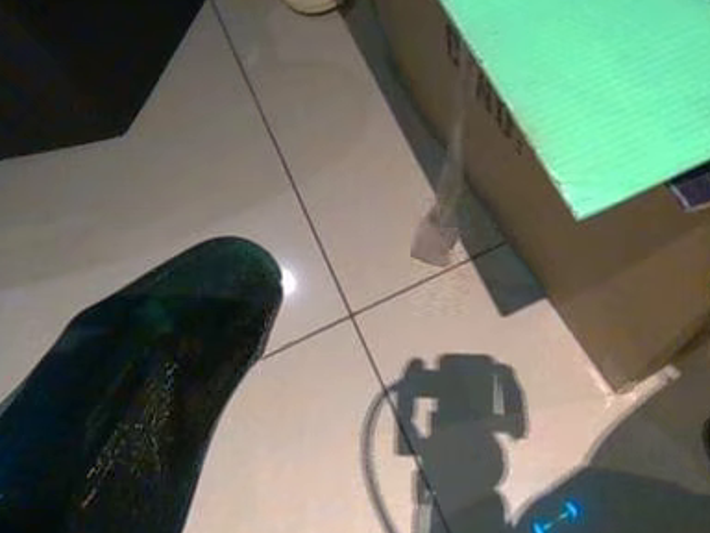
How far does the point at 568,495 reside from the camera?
29.13 inches

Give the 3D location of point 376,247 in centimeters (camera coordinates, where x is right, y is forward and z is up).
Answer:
(2.6, 85.5, 2.2)

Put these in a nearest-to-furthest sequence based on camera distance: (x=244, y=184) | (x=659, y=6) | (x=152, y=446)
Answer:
(x=152, y=446), (x=659, y=6), (x=244, y=184)

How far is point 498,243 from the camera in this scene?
827 millimetres

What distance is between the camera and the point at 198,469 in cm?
8.6

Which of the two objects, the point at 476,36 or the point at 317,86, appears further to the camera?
the point at 317,86

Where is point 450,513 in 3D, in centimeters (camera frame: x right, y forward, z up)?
(9.7, 75.5, -24.8)

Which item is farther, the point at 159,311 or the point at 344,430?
the point at 344,430

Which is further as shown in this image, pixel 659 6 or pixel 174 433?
pixel 659 6

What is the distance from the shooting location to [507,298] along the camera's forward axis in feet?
2.658

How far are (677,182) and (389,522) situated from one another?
0.587 m

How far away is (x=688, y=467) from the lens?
72.6 cm

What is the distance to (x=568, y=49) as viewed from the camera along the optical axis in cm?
26.3

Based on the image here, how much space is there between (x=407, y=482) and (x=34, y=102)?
0.591m

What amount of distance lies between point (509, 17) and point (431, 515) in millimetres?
597

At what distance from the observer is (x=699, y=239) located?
412 millimetres

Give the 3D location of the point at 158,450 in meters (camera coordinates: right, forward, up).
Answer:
(-0.019, 0.074, -0.018)

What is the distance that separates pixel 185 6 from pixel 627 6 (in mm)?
800

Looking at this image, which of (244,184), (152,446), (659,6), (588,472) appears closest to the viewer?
(152,446)

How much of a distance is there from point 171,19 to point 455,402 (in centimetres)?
58.8

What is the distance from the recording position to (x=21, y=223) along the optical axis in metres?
0.944

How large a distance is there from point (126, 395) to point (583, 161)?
0.210m

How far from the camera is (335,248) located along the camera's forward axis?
863mm
